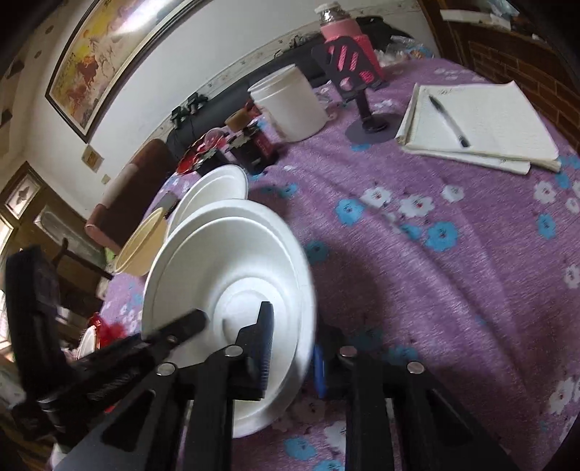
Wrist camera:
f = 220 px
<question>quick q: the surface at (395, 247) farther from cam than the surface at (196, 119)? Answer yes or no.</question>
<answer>No.</answer>
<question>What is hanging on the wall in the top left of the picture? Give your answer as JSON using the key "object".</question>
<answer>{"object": "framed picture"}</answer>
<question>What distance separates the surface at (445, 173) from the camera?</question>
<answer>~14.9cm.</answer>
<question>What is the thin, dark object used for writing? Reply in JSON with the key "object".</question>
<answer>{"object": "pen"}</answer>
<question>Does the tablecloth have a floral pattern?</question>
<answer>Yes, the tablecloth has a floral pattern.</answer>
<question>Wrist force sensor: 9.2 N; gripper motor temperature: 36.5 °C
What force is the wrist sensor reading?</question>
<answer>The wrist force sensor reads 9.2 N.</answer>
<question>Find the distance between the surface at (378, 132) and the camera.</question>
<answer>~22.6cm.</answer>
